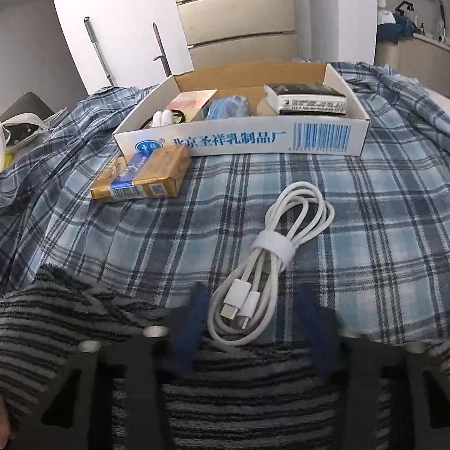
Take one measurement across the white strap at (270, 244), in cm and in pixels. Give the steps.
Actual size ≈ 2.3 cm
Edge pixels: (258, 236), (292, 257)
Size in the image = √((292 − 258)² + (257 − 236)²) = 40 px
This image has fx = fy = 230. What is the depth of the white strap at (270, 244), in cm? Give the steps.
Depth = focal length × actual size ÷ size in the image = 230 × 2.3 ÷ 40 = 13.2 cm
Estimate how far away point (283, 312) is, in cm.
12.2
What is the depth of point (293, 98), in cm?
16.3
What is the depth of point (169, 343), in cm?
7.1
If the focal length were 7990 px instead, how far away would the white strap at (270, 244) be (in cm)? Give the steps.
Depth = focal length × actual size ÷ size in the image = 7990 × 2.3 ÷ 40 = 459.4 cm
